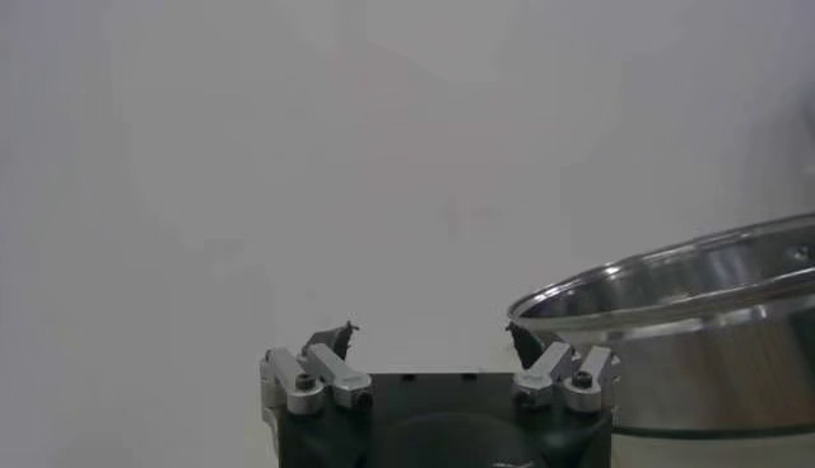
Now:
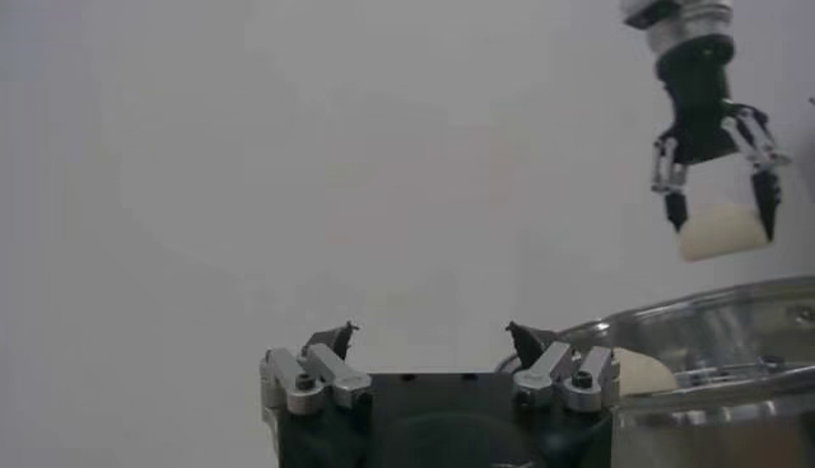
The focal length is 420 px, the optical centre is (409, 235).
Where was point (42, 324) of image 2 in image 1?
[79, 288]
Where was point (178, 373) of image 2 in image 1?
[208, 330]
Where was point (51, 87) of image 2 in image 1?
[67, 59]
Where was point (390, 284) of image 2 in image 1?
[404, 242]
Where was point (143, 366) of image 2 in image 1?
[174, 325]
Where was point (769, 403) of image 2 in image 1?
[760, 308]
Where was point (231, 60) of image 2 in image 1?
[239, 26]
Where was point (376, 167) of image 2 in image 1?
[386, 129]
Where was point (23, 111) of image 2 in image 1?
[43, 83]
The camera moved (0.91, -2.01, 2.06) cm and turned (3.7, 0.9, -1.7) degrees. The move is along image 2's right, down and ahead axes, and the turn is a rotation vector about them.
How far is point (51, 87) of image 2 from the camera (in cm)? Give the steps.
In image 1: (67, 59)
Lens distortion: small
Without the rotation = (67, 59) rotated by (-3.7, -0.9, 1.7) degrees = (70, 78)
Disparity in x = 70 - 51 = 19 px
Pixels from centre = 70 - 409 = -339 px
Depth = (focal length * move right - pixels from centre * move ahead) / disparity = (420 * 0.91 - (-339) * 2.06) / 19 = (382.2 - (-698.34)) / 19 = 1080.54 / 19 = 56.9 cm
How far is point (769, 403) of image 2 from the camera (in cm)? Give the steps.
In image 1: (760, 308)
Lens distortion: small
Without the rotation = (760, 308) rotated by (-3.7, -0.9, 1.7) degrees = (751, 346)
Disparity in y = 346 - 403 = -57 px
Pixels from centre = 346 - 235 = 111 px
Depth = (focal length * move down - pixels from centre * move ahead) / disparity = (420 * (-2.01) - 111 * 2.06) / (-57) = (-844.2 - 228.66) / (-57) = -1072.86 / (-57) = 18.8 cm
